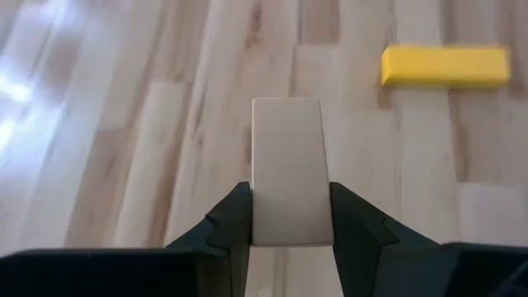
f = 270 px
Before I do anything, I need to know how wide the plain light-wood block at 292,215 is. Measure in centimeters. Roughly 2.8 centimetres.
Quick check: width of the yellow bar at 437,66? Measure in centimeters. Roughly 3.1 centimetres.
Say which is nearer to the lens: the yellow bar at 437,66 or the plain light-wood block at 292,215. The plain light-wood block.
